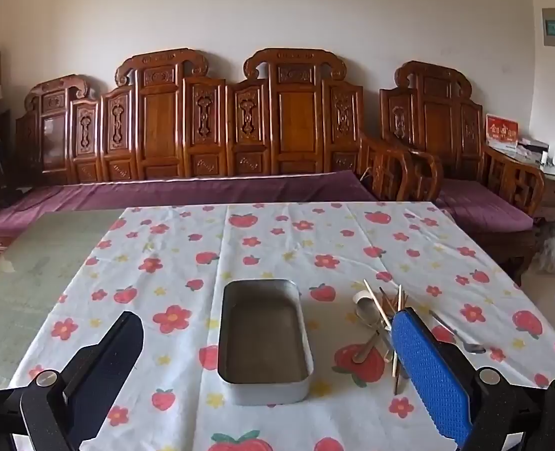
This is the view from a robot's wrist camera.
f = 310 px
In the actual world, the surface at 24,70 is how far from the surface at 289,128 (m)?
Roughly 1.761 m in a straight line.

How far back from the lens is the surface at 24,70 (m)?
Its depth is about 1.275 m.

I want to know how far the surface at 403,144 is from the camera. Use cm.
About 138.4 cm.

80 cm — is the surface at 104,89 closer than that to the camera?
no

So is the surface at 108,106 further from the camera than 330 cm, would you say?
no

